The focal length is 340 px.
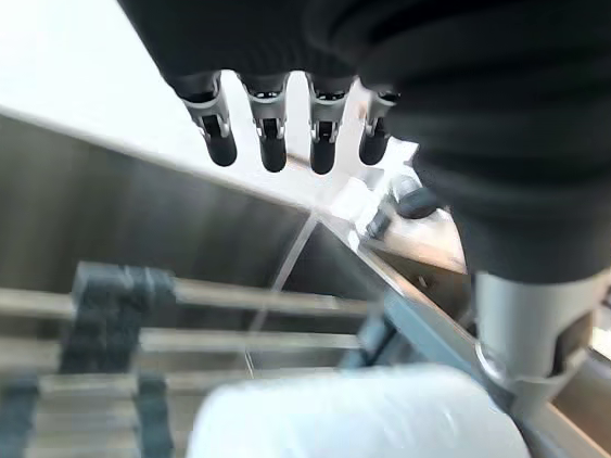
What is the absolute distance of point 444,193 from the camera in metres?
0.067

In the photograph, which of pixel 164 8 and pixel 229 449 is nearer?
pixel 164 8

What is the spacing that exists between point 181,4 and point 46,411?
0.174 m

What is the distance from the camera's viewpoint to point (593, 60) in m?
0.043

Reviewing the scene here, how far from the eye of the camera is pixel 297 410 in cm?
11.4

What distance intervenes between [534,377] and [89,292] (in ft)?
0.577

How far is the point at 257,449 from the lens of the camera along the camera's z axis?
10.6cm

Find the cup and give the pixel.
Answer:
[358,430]

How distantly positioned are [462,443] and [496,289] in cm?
7.8

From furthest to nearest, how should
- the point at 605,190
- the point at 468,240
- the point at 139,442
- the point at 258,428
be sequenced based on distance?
the point at 139,442
the point at 258,428
the point at 468,240
the point at 605,190

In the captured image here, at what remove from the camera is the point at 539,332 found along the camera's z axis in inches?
3.11

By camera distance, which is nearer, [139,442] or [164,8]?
[164,8]

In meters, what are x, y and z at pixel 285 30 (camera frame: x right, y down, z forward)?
(-0.004, -0.038, 0.067)

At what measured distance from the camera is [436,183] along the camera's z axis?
0.067 meters

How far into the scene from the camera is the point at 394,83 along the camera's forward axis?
0.200ft

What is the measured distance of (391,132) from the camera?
69mm

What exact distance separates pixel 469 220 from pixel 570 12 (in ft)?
0.118

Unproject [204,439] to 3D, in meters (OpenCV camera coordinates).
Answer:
(-0.038, 0.079, 0.128)
